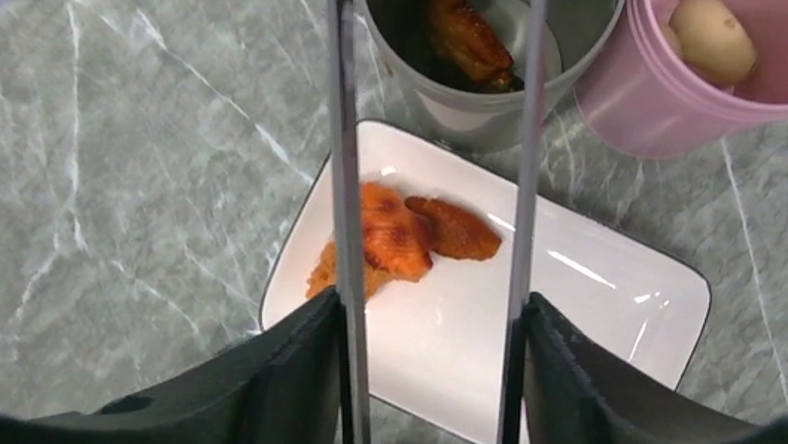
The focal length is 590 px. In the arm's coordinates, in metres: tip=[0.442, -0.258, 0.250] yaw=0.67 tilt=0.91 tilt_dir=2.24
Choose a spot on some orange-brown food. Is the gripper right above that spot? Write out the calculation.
Orange-brown food: at (462, 236)
Where the gripper would land: (448, 271)
Gap right in the image ≈ 0.008 m
Gap up in the image ≈ 0.022 m
Image right, in the arm's axes = (cos(yaw), sin(yaw)) = (cos(0.67), sin(0.67)) = (0.784, 0.621)
Image up, in the arm's axes = (-sin(yaw), cos(yaw)) = (-0.621, 0.784)
Move = gap right × image right + gap up × image up = 0.008 × (0.784, 0.621) + 0.022 × (-0.621, 0.784) = (-0.007, 0.022) m
Target = tip + move = (0.442, -0.258) + (-0.007, 0.022) = (0.435, -0.236) m
Length of the move = √((-0.007)² + 0.022²) = 0.023 m
Lined up (within 0.02 m)? 0.023 ≥ 0.02, so no
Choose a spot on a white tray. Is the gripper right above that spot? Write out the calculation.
White tray: at (633, 298)
Where the gripper would land: (448, 271)
Gap right in the image ≈ 0.119 m
Gap up in the image ≈ -0.016 m
Image right, in the arm's axes = (cos(yaw), sin(yaw)) = (cos(0.67), sin(0.67)) = (0.784, 0.621)
Image up, in the arm's axes = (-sin(yaw), cos(yaw)) = (-0.621, 0.784)
Move = gap right × image right + gap up × image up = 0.119 × (0.784, 0.621) + (-0.016) × (-0.621, 0.784) = (0.103, 0.061) m
Target = tip + move = (0.442, -0.258) + (0.103, 0.061) = (0.545, -0.197) m
Length of the move = √(0.103² + 0.061²) = 0.120 m
Lined up (within 0.02 m)? 0.120 ≥ 0.02, so no
